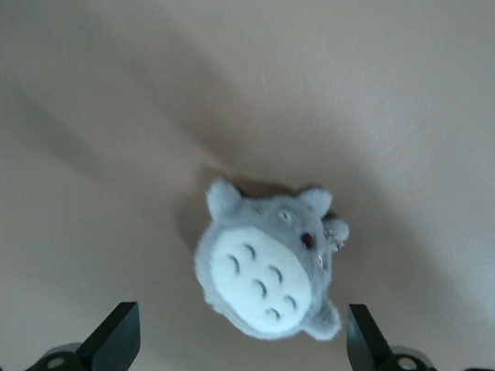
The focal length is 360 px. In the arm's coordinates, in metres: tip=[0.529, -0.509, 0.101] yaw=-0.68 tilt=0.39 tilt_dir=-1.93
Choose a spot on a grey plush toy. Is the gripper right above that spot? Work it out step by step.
Grey plush toy: at (264, 254)
Going straight down, the gripper lands at: (235, 250)
Error right in the picture ≈ 0.017 m
Error up in the picture ≈ -0.002 m
Picture right, in the arm's axes = (cos(yaw), sin(yaw)) = (cos(-0.68), sin(-0.68)) = (0.778, -0.629)
Picture up, in the arm's axes = (-sin(yaw), cos(yaw)) = (0.629, 0.778)
Move = error right * picture right + error up * picture up = 0.017 * (0.778, -0.629) + (-0.002) * (0.629, 0.778) = (0.012, -0.012) m
Target = tip + move = (0.529, -0.509) + (0.012, -0.012) = (0.541, -0.521) m
Length of the move = sqrt(0.012^2 + (-0.012)^2) = 0.017 m
Lined up (within 0.02 m)? 0.017 < 0.02, so yes
